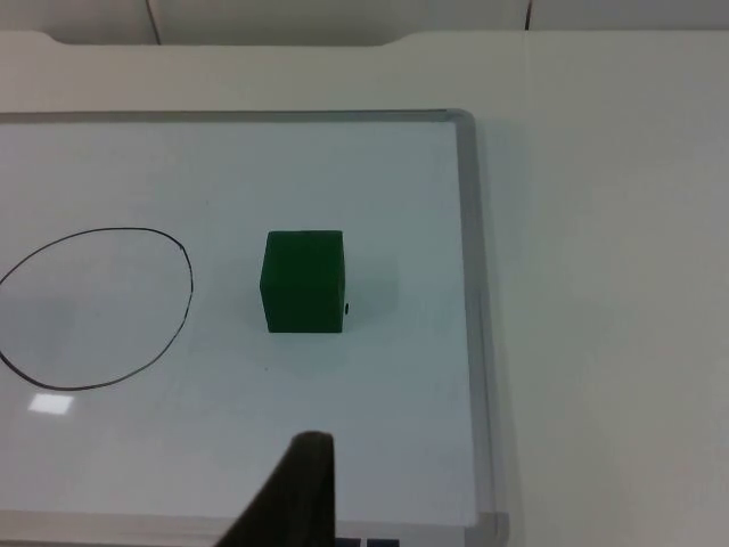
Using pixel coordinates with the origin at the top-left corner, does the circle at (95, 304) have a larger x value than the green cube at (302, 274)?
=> no
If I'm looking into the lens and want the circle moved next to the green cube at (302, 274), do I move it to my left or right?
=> left
